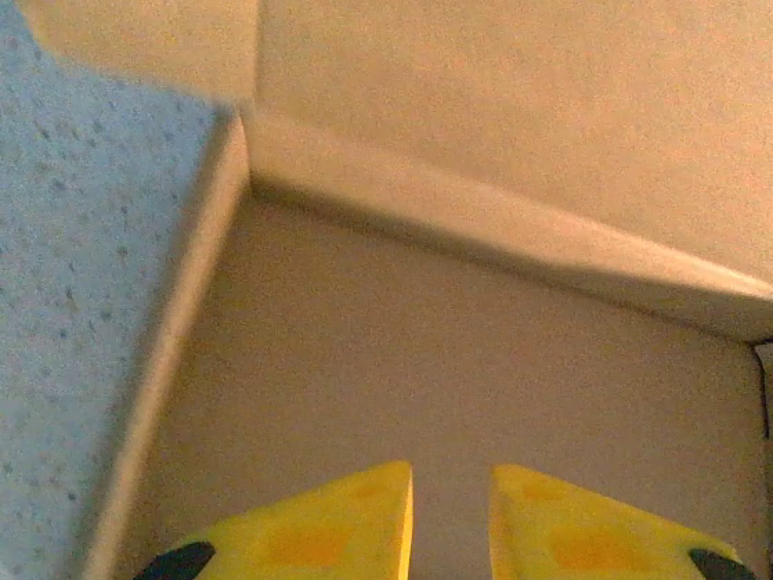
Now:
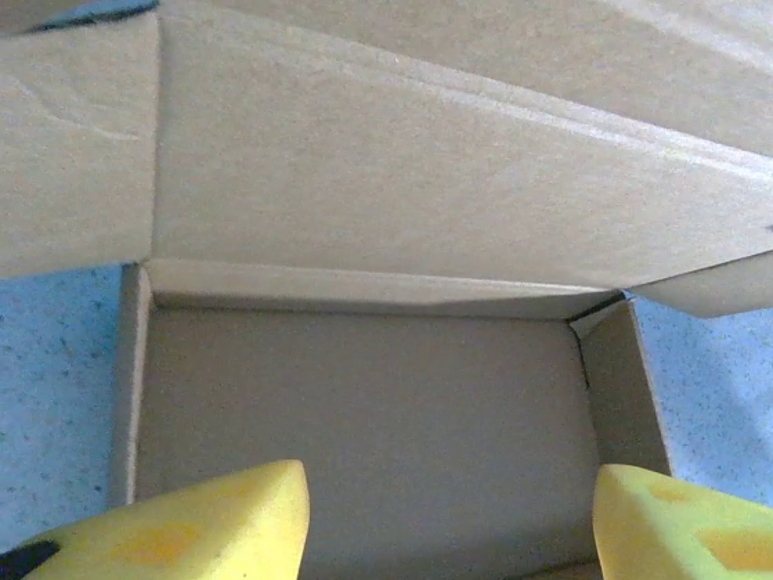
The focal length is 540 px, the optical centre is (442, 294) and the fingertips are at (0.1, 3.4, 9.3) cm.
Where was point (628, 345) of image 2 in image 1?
out of view
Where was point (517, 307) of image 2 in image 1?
[695, 306]
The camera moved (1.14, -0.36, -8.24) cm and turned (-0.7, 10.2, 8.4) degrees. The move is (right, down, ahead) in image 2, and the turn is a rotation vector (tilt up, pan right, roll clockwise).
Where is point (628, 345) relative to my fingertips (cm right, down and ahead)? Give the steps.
In image 1: out of view, so can't triangulate
Depth ≈ 33.3 cm
Right of the camera = (x - centre x) × depth / focal length = (628 - 442) × 33.3 / 540 = 11.5 cm
Down from the camera = (y - centre y) × depth / focal length = (345 - 294) × 33.3 / 540 = 3.1 cm
From the fingertips = (right, down, depth) - fingertips = (11.5, 3.1, 33.3) - (0.1, 3.4, 9.3) = (11.4, -0.3, 24.0) cm
Between the fingers? no
